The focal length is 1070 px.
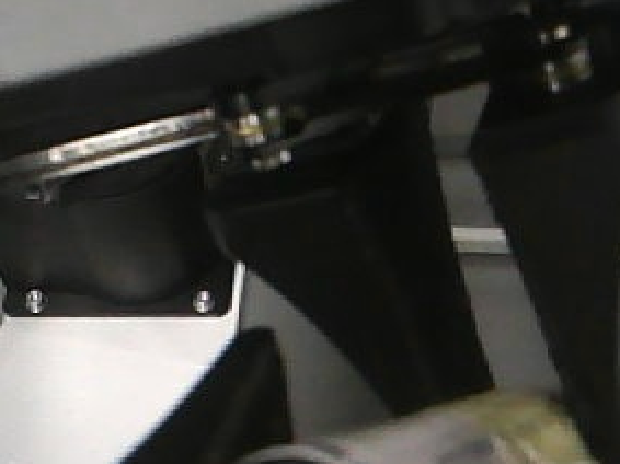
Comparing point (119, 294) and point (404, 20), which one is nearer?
point (404, 20)

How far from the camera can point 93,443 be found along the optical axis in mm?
475

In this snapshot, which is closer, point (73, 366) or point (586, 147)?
point (586, 147)

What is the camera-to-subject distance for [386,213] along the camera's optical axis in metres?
0.15

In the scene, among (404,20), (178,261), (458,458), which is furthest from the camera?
(178,261)

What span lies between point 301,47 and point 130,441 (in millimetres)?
359

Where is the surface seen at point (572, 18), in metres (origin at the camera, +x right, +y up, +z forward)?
(0.034, 0.028, 0.135)

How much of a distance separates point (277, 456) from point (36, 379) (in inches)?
16.39

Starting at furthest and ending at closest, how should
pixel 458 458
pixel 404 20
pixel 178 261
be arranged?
pixel 178 261
pixel 404 20
pixel 458 458

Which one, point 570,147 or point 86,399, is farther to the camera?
point 86,399

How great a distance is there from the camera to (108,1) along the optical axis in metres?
0.07

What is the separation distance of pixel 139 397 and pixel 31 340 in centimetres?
5.7

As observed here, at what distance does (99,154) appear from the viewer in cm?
15.9

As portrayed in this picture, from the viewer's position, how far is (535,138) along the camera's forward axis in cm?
13.3

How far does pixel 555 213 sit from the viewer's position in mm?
137

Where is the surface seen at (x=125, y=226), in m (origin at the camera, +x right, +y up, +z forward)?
(-0.068, 0.003, 0.421)

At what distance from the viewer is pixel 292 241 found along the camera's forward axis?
15.3cm

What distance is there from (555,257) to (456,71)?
0.03 m

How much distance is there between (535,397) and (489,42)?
1.86 inches

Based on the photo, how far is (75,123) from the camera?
15.8cm

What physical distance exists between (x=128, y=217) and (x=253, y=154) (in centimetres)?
27.3

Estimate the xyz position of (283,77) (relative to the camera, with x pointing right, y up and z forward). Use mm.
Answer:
(-4, 21, 146)

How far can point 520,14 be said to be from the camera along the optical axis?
0.445 feet
